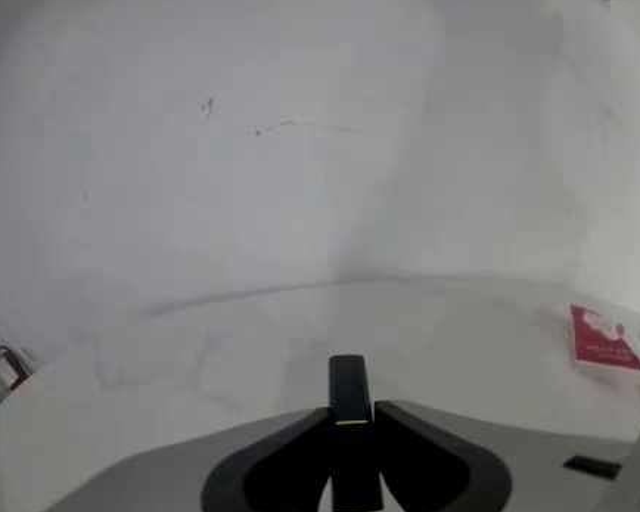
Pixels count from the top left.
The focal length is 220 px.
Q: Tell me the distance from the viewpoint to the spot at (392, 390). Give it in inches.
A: 5.3 inches
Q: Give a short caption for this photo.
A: A black gripper reaches over a white surface in front of a scuffed white wall.
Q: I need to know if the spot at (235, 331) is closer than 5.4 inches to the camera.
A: no
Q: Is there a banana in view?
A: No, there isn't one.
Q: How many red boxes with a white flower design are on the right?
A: There is one.
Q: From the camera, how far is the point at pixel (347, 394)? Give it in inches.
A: 3.8 inches
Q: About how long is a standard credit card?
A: About 8.6 cm
